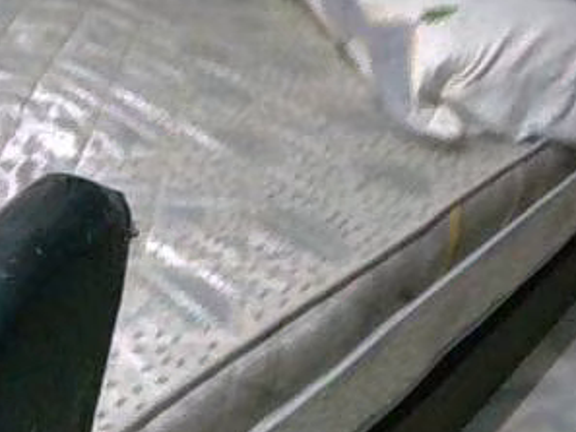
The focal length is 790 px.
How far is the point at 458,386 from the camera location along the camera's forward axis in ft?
3.254

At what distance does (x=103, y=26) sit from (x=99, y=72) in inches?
6.38

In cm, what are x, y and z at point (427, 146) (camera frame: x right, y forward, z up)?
(16.6, 93.1, 8.3)

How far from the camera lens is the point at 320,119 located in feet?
3.192

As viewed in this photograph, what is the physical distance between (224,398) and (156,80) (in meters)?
0.527

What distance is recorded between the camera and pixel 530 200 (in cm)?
94.9

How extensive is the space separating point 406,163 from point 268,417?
354 mm

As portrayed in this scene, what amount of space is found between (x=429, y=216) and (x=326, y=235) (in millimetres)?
117

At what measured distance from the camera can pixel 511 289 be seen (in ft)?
3.332

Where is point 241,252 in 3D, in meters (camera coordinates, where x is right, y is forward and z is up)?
(-0.044, 0.752, -0.034)

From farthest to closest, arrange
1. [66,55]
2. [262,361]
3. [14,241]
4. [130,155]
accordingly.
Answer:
1. [66,55]
2. [130,155]
3. [262,361]
4. [14,241]

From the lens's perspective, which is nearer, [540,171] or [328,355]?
[328,355]

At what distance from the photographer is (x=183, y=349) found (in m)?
0.650

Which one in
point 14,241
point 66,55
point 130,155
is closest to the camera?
point 14,241

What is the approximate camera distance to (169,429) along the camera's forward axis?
60.0 centimetres

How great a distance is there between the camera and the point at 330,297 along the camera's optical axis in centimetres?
71.7

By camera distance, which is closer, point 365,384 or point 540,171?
point 365,384

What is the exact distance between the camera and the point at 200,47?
44.43 inches

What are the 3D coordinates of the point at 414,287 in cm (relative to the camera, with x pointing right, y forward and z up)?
(12.7, 79.9, -7.2)

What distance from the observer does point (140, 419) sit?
591 millimetres

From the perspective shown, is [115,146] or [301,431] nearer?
[301,431]

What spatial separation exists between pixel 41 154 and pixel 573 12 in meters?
0.673

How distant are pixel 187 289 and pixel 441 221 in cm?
28.1
